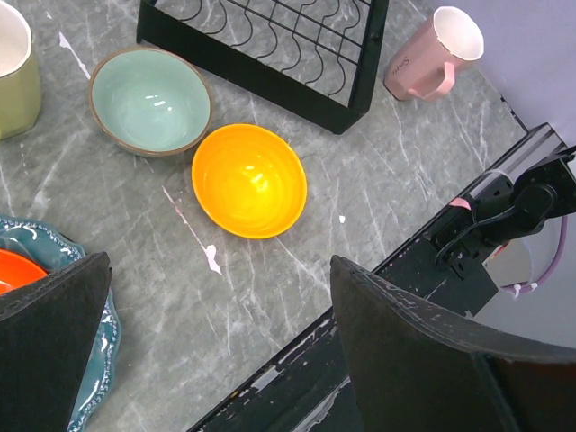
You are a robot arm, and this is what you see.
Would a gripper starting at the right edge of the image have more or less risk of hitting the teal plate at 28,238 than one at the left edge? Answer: Less.
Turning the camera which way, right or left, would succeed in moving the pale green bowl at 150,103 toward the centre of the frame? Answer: Left.
